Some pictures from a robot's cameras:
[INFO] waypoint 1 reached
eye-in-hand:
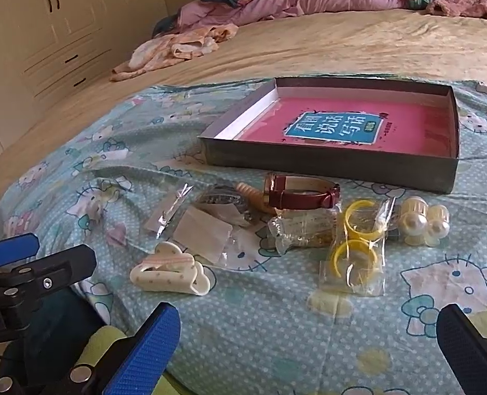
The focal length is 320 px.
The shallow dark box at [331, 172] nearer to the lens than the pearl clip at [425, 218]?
No
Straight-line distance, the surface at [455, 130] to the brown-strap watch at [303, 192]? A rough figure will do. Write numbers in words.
Twenty centimetres
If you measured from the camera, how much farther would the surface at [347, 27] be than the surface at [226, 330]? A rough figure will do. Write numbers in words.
Seventy-six centimetres
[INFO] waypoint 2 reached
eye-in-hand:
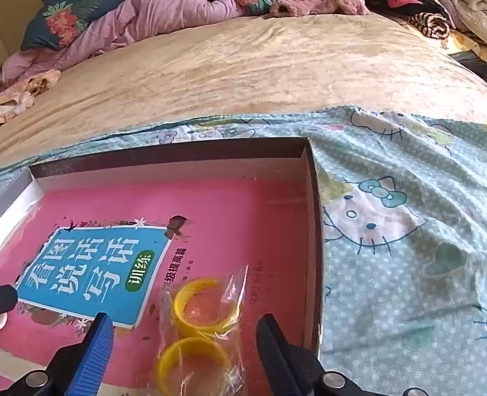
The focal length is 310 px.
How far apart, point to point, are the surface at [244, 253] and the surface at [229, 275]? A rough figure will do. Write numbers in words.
Two centimetres
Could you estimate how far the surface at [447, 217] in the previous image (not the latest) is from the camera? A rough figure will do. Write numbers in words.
Twenty-three centimetres
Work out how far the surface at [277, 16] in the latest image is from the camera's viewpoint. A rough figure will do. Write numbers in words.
One hundred nine centimetres
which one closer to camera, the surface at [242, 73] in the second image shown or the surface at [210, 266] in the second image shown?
The surface at [210, 266] in the second image shown
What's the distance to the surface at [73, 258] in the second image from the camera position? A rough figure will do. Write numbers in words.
Twenty centimetres
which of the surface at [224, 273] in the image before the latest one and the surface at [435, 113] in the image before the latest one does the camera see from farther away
The surface at [435, 113] in the image before the latest one
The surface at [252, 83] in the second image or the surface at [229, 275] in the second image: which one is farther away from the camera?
The surface at [252, 83] in the second image
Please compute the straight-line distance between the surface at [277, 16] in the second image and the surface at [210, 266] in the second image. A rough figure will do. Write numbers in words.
One hundred twenty-two centimetres
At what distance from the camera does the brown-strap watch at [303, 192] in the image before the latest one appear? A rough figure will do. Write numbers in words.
Twenty-nine centimetres
